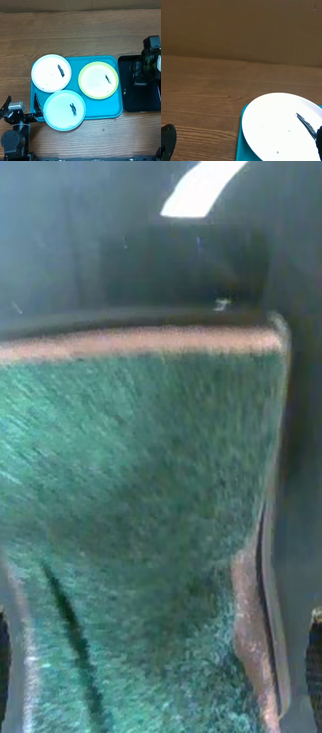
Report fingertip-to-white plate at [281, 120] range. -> It measures 243 millimetres.
